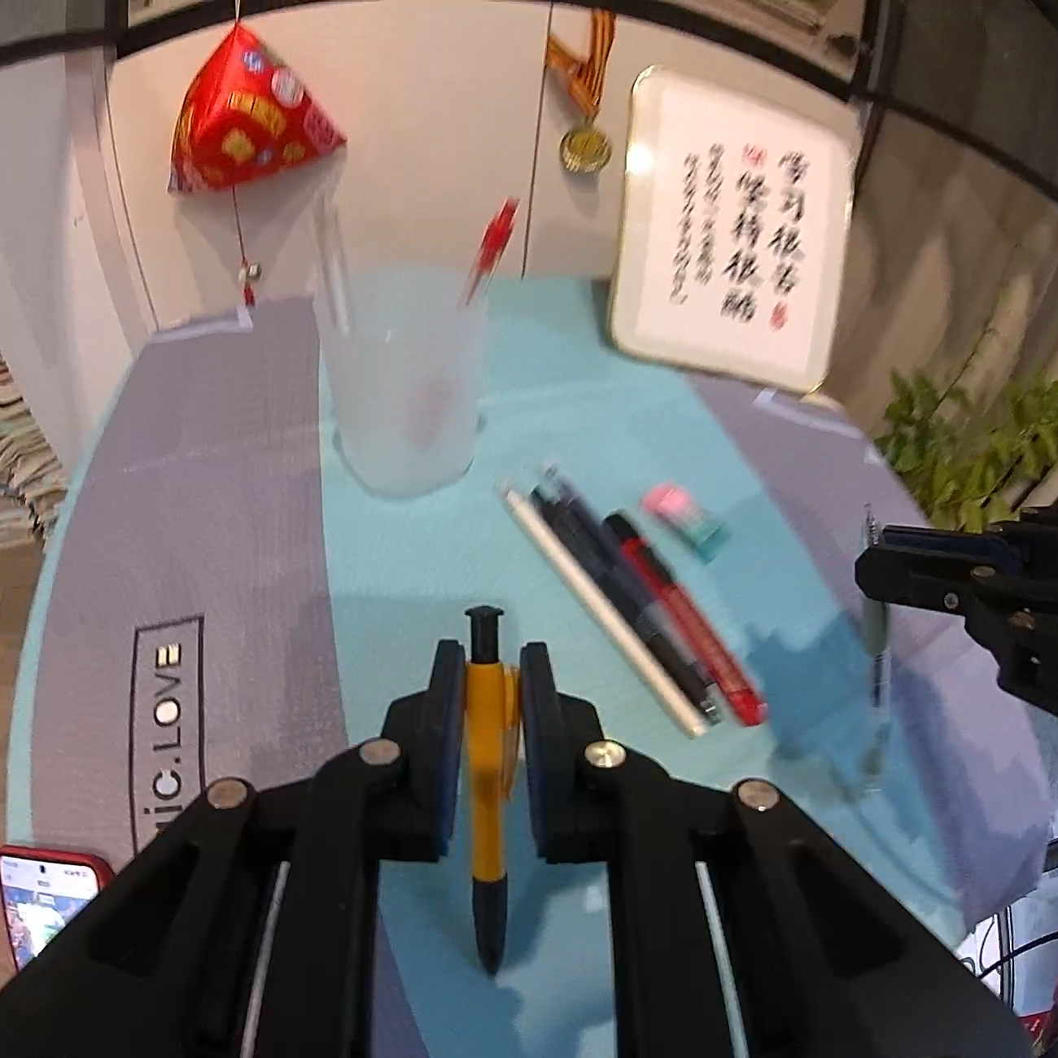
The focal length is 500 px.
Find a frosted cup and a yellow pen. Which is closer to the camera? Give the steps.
Frosted cup: pixel (406, 361), depth ≈ 18.6 cm
Yellow pen: pixel (492, 684), depth ≈ 11.4 cm
Depths: 11.4 < 18.6
Closer to the camera: yellow pen
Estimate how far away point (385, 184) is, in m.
0.479
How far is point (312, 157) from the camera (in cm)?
40.3
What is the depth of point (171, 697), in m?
0.171
